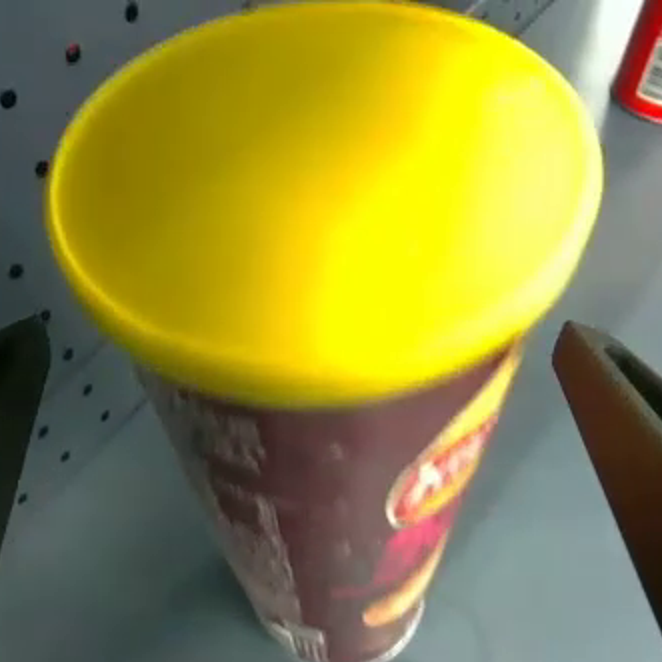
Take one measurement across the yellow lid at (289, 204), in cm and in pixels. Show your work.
True span ≈ 7.0 cm
Edges: (47, 204), (597, 204)
Span in pixels = 597 - 47 = 550 px
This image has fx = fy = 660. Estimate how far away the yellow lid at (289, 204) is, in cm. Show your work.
Distance from the camera = focal length * true span / span in pixels = 660 * 7.0 / 550 = 8.4 cm
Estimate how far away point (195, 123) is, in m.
0.09
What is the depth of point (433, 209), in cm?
8.1
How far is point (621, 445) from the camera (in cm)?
10.2
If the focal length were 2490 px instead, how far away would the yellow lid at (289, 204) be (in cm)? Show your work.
Distance from the camera = focal length * true span / span in pixels = 2490 * 7.0 / 550 = 31.7 cm
